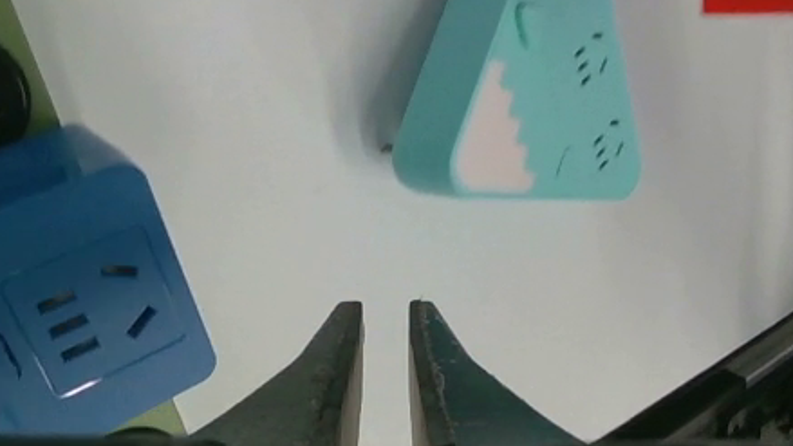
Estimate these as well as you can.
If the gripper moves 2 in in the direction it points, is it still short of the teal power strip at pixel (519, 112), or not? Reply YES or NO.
YES
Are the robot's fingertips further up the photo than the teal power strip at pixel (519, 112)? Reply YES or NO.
NO.
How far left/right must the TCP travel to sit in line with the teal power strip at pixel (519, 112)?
Best guess: 5.1 cm to the right.
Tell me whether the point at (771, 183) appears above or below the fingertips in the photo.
The point at (771, 183) appears above the fingertips in the photo.
